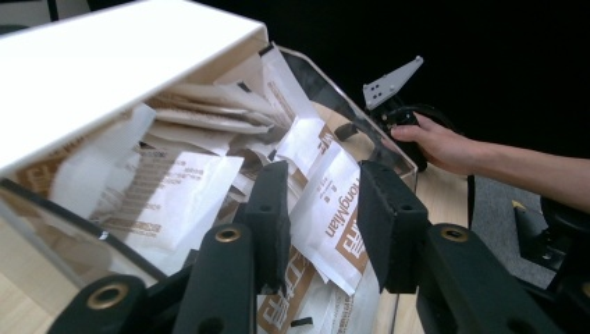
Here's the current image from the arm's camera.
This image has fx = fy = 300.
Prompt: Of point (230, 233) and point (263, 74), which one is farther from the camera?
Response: Point (263, 74)

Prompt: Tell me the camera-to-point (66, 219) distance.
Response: 7.2 cm

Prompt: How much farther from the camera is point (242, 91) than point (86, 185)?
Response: 4.2 cm

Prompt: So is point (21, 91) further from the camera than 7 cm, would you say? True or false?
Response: True

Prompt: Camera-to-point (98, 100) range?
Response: 9.4 cm

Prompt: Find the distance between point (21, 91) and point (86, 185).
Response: 3.4 cm

